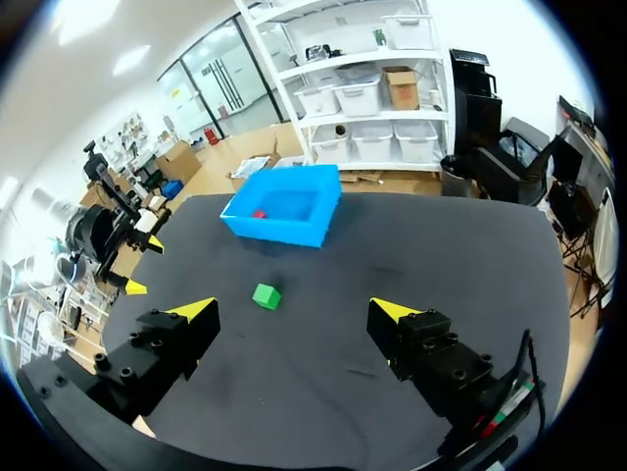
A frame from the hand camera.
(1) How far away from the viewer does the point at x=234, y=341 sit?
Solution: That's 30.1 cm.
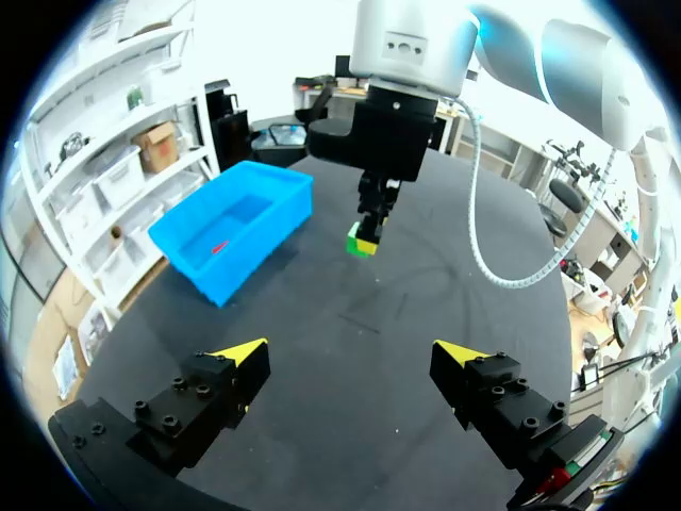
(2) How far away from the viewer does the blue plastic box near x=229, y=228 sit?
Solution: That's 34.0 cm.
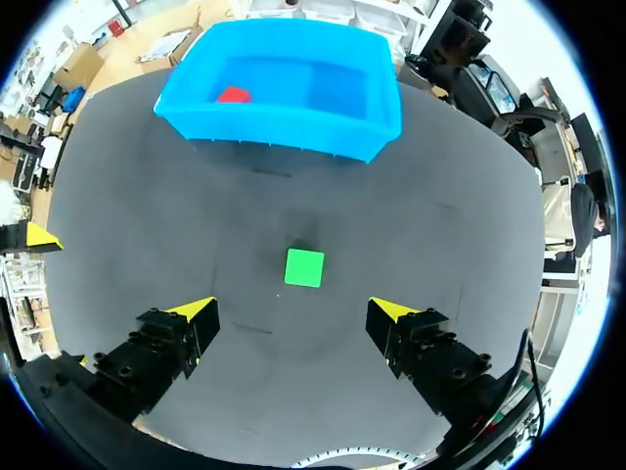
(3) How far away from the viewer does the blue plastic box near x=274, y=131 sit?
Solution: That's 17.7 cm.
